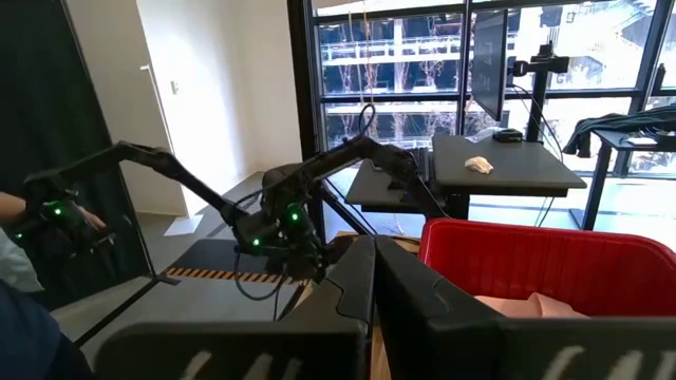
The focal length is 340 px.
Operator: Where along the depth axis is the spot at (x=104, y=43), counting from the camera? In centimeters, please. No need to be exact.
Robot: 293 cm.
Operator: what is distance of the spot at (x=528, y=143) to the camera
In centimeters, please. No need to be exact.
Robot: 151 cm.
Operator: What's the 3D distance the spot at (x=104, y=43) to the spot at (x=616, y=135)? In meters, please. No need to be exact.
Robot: 4.04 m.
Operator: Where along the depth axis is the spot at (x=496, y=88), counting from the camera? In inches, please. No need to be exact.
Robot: 45 in.
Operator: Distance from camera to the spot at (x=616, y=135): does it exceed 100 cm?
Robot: Yes.
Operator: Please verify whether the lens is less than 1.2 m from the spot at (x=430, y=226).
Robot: Yes.
